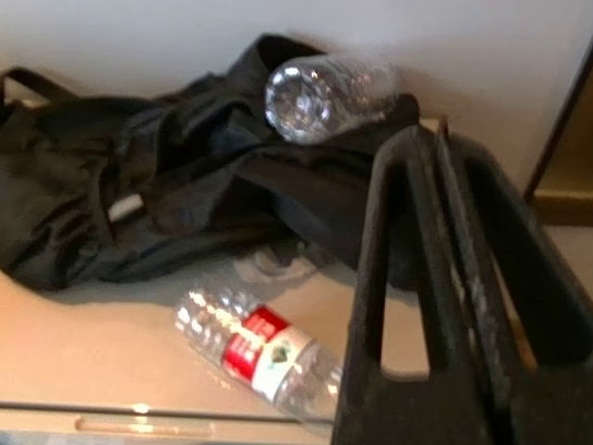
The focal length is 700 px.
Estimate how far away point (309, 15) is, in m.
0.749
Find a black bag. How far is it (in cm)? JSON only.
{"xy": [119, 185], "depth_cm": 70.2}
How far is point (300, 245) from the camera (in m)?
0.722
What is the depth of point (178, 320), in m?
0.678
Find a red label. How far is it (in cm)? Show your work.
Pixel: (265, 322)
Opposite edges: (232, 372), (272, 312)
Size in the image = sqrt((272 - 232)^2 + (372 - 312)^2) = 72 px
Physical size: about 6.5 cm
Distance from the camera = focal length * physical size / size in the image = 700 * 6.5 / 72 = 63.2 cm
